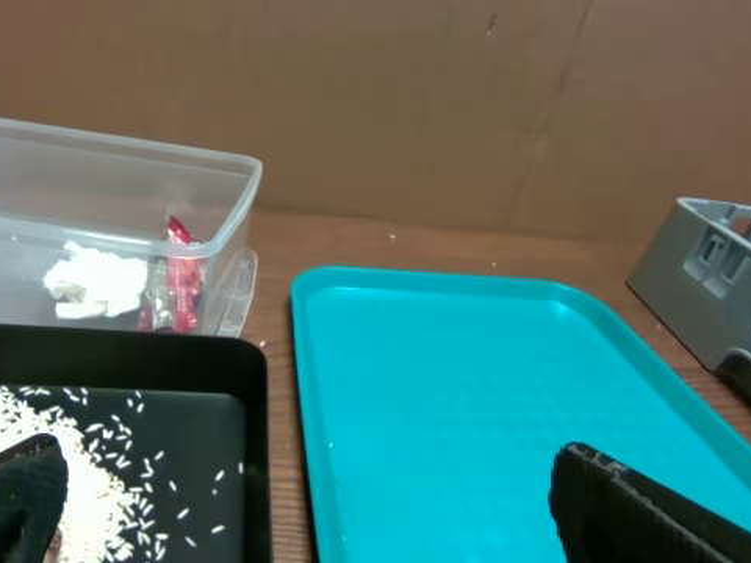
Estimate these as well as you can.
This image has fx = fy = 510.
(1) Where's the black tray near [201, 376] relative to the claw, left or right?
Solution: Left.
(2) Looking at this photo, what's the depth of the black tray near [201, 376], in metres?
Solution: 0.327 m.
